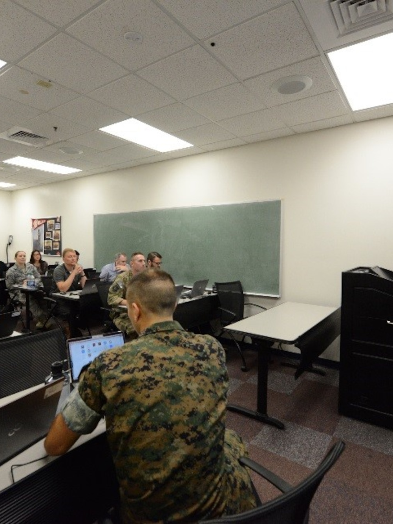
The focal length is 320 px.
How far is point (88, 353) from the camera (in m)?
1.70
